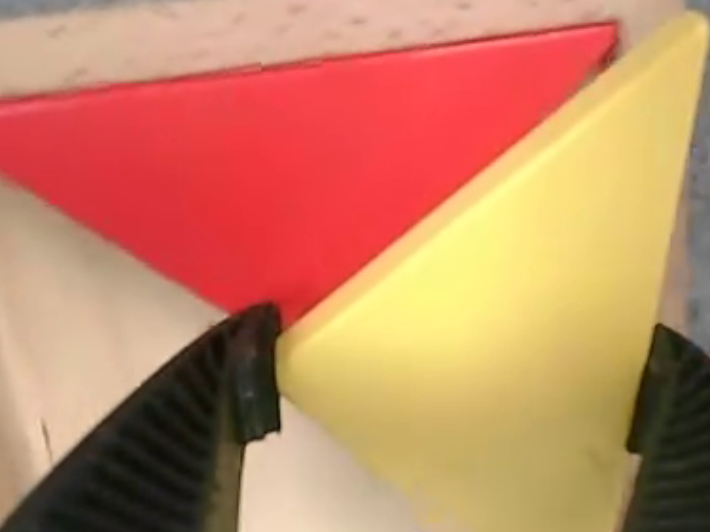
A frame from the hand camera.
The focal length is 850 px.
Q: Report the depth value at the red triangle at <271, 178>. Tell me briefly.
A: Roughly 12.7 cm from the viewpoint.
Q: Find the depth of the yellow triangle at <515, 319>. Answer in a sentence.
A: The yellow triangle at <515, 319> sits about 11.7 cm away.
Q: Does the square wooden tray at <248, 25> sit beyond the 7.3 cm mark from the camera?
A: yes
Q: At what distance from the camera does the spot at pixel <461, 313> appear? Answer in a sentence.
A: I'd estimate 11.7 cm.
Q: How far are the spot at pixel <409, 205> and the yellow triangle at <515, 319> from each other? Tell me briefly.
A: Roughly 2.5 cm.
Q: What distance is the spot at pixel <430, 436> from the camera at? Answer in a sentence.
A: I'd say 12.3 cm.
